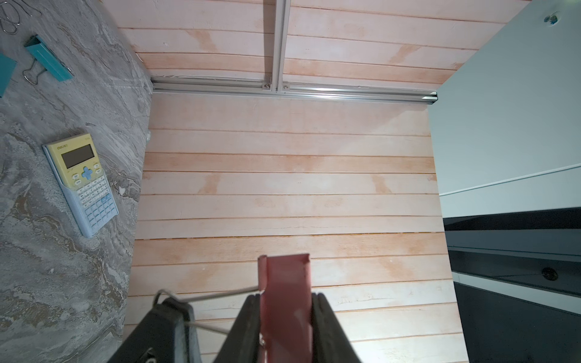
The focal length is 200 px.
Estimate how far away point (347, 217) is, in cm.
63.0
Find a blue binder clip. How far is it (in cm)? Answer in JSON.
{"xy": [61, 71], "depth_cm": 30.8}
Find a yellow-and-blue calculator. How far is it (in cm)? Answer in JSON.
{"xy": [71, 154], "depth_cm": 32.9}
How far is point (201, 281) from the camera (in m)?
0.548
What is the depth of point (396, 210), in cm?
65.5
